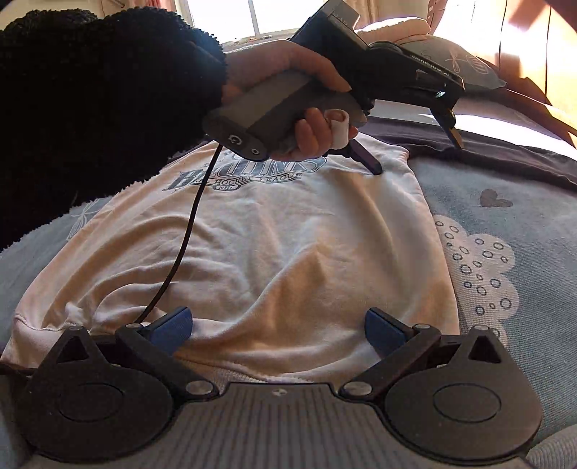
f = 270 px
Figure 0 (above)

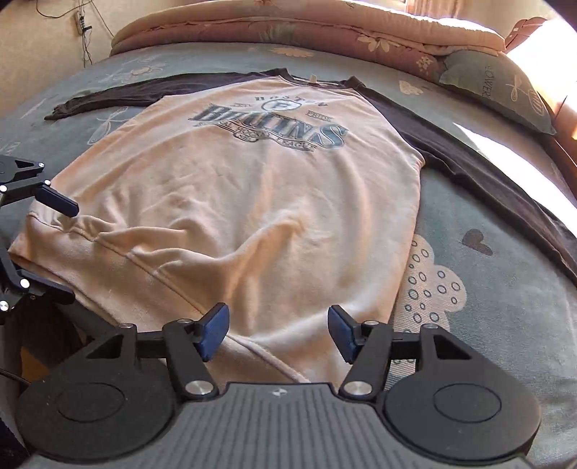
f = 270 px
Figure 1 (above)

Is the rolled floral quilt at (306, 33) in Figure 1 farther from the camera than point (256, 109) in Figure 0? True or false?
true
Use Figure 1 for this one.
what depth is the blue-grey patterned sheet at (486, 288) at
around 194 mm
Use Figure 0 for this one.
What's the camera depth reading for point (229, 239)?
around 230 mm
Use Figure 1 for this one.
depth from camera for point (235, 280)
around 190 mm
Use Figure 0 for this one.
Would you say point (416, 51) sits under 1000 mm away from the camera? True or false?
true
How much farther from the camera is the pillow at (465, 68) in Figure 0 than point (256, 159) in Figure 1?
270 mm
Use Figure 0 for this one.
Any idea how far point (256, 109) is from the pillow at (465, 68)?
around 876 mm
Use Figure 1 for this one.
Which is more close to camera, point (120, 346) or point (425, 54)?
point (120, 346)
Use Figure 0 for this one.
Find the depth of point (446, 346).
around 76 mm
